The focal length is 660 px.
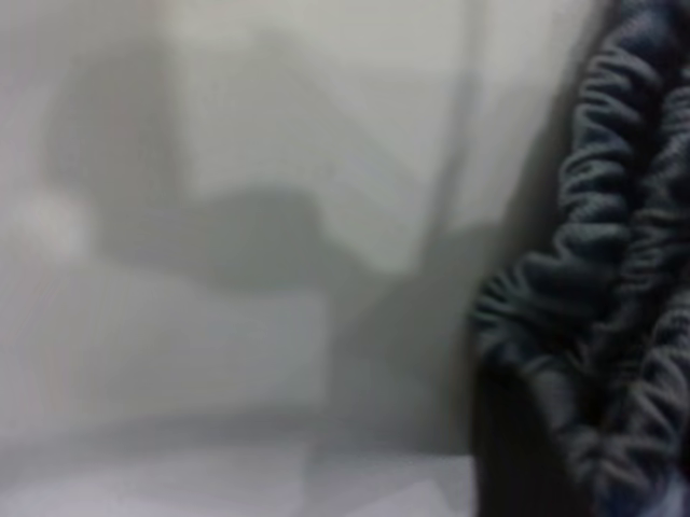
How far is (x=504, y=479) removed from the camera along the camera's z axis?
0.295 feet

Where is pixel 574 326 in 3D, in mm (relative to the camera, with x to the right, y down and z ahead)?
(39, 11, 116)

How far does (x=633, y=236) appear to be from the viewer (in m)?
0.11

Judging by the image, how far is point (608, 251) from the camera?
0.367 ft

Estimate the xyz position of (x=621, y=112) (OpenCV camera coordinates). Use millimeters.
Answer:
(45, -26, 112)

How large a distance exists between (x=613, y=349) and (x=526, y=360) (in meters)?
0.01

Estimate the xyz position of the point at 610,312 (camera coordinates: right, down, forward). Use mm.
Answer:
(44, 8, 113)

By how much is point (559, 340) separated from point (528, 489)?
1.42 inches

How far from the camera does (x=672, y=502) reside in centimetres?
10.8

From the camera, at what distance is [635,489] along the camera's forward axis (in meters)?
0.10

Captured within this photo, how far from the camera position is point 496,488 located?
88mm

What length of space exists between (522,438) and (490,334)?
0.02 m

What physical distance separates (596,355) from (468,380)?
0.02 meters

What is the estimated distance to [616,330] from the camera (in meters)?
0.11

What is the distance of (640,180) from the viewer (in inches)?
4.44

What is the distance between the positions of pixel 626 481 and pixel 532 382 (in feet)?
0.07

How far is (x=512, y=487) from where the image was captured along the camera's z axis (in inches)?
3.47
